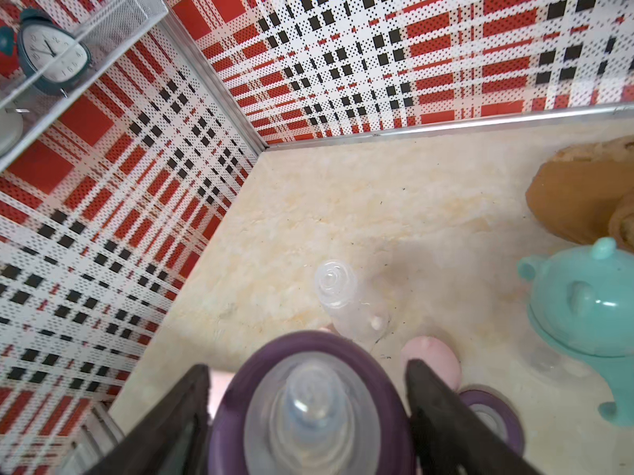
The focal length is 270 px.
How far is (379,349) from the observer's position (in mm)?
388

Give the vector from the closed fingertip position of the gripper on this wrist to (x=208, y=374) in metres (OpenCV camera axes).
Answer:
(-0.036, -0.003, 0.001)

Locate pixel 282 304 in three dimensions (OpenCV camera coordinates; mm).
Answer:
(-65, 117, 496)

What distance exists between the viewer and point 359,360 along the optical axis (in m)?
0.084

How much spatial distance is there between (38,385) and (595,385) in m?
0.842

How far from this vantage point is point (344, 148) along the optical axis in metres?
0.657

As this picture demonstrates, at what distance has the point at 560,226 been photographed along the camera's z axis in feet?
1.144

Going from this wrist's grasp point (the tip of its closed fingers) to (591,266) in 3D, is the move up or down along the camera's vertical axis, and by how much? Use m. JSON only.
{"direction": "up", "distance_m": 0.032}

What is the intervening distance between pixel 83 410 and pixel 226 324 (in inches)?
14.25

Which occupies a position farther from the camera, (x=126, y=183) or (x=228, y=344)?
(x=126, y=183)

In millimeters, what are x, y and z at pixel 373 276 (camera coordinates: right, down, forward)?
(93, 60, 451)

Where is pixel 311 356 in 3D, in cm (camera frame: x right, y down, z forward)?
(-0.2, 3.5, 8.3)

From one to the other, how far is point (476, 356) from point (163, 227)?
67.3 cm

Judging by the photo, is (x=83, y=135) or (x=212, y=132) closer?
(x=83, y=135)

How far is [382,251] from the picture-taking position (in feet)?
1.538

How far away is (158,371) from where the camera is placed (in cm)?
54.0

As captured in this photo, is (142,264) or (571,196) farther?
(142,264)

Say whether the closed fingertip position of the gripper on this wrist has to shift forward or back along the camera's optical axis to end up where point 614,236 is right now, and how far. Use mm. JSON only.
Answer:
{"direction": "forward", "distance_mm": 166}

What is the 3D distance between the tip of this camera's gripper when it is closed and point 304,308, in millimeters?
383

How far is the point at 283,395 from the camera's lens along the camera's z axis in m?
0.078

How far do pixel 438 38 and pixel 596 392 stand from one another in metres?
0.510

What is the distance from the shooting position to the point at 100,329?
0.553m

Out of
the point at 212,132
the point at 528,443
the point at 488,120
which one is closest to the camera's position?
the point at 528,443

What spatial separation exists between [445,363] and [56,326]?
674mm

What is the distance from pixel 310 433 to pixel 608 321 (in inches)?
8.45

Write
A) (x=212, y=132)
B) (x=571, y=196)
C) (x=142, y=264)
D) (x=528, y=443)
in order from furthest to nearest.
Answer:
(x=212, y=132)
(x=142, y=264)
(x=571, y=196)
(x=528, y=443)

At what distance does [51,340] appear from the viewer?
48.8 cm
